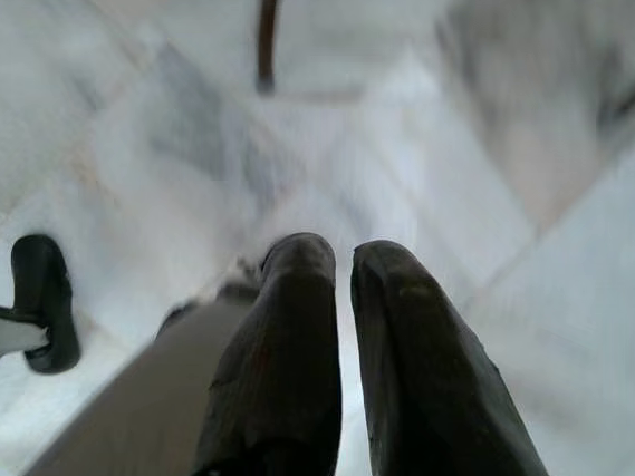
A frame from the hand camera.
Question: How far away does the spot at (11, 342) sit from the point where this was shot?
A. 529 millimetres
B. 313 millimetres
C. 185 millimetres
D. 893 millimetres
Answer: A

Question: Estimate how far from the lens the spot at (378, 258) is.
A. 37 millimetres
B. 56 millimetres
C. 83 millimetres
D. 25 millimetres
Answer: C

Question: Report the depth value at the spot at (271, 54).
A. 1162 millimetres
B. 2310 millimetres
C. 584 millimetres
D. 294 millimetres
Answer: C

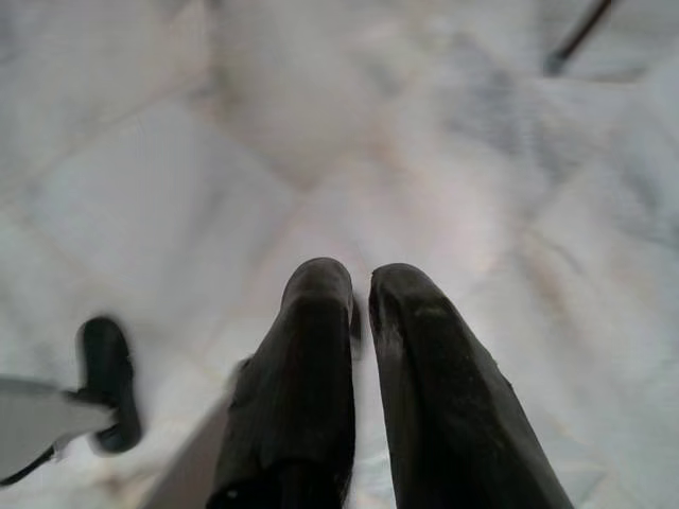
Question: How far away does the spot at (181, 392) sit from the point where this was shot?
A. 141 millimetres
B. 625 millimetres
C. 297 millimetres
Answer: B

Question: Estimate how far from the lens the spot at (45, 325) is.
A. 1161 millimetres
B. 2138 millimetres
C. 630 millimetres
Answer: C

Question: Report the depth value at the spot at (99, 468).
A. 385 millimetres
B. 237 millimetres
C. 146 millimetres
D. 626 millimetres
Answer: D

